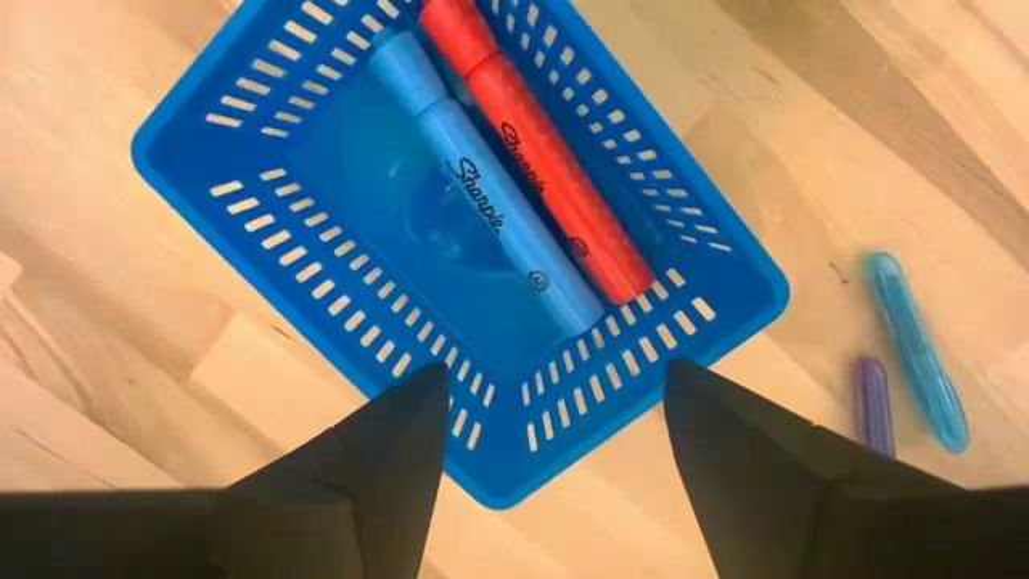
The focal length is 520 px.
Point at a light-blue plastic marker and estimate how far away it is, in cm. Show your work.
Position in the image: (402, 65)
Edge pixels: (380, 34), (586, 330)
Size in the image = √((586 − 380)² + (330 − 34)²) = 361 px
Physical size ≈ 12.1 cm
Distance from the camera = focal length × physical size / size in the image = 520 × 12.1 / 361 = 17.4 cm
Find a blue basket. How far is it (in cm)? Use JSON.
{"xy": [280, 150], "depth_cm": 18.7}
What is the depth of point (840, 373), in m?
0.208
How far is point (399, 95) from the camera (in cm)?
17.1
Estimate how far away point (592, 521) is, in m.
0.236
